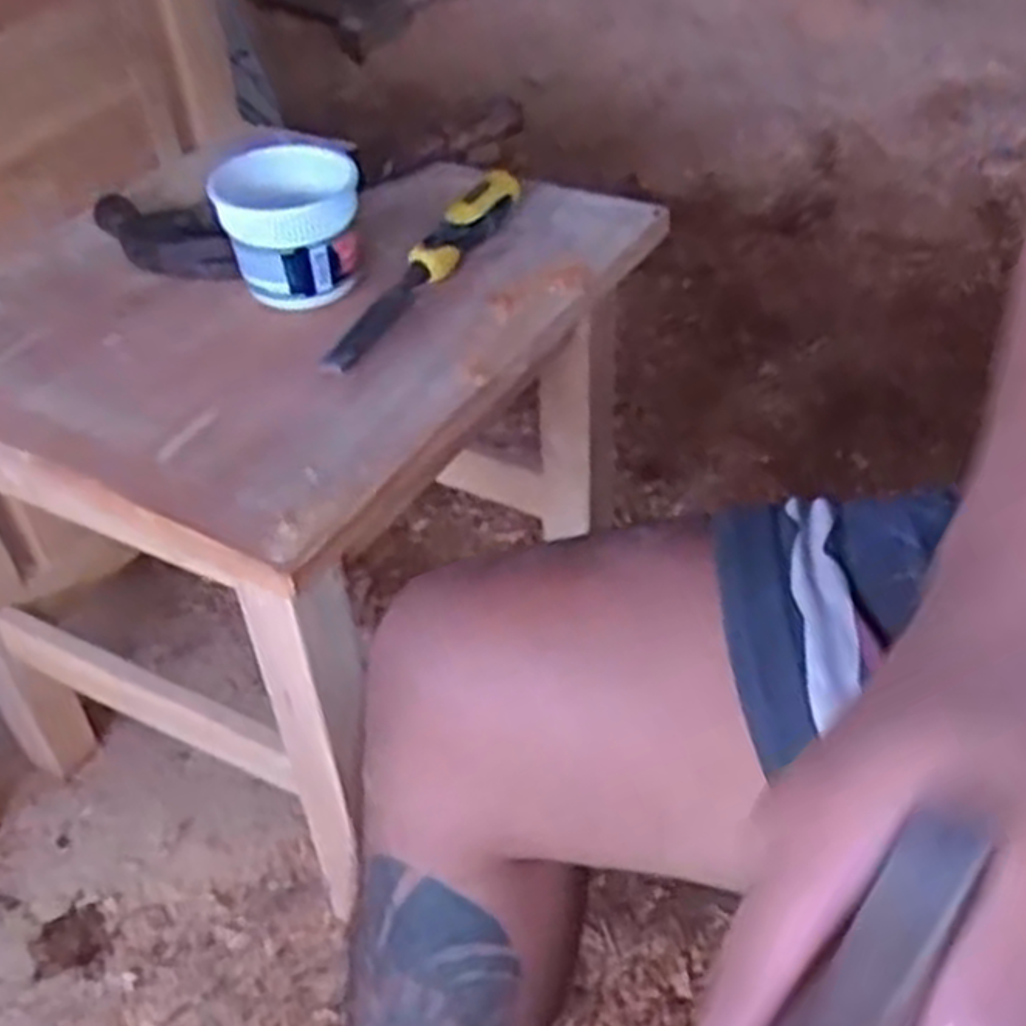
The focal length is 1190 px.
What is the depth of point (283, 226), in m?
0.759
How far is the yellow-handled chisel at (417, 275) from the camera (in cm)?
81.0
